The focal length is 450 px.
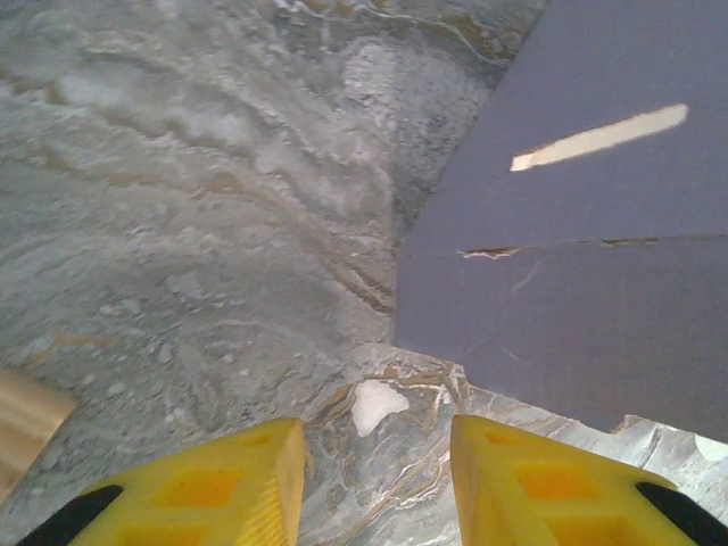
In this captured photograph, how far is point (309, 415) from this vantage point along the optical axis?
0.149 metres

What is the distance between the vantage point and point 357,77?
0.162 metres

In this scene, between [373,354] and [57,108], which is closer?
[57,108]

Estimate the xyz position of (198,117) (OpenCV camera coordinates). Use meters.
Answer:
(-0.054, -0.049, 0.140)

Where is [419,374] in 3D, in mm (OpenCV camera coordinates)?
(18, 38, 166)

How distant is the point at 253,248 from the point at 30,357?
0.067 meters

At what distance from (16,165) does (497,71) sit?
174 millimetres

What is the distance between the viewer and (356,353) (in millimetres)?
157

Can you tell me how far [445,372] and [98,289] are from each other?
120mm

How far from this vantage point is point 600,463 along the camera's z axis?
68mm

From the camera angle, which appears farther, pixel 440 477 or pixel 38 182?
pixel 440 477

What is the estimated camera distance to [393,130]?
0.167m

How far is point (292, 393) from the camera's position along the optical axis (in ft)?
0.483

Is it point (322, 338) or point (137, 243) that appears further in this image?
point (322, 338)

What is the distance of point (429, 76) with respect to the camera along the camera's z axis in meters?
0.174

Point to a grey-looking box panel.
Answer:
[569, 250]

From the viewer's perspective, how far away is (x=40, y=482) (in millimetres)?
119

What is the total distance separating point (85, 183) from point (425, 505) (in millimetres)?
156
